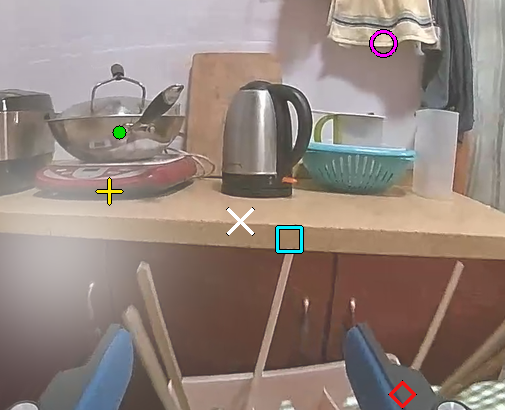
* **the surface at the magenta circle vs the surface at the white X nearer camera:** The surface at the white X.
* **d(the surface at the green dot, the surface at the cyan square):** 0.424 m.
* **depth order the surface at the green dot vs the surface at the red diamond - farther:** The surface at the green dot.
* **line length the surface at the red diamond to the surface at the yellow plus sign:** 0.729 m.
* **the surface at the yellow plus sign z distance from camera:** 0.737 m.
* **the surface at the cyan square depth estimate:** 0.595 m.
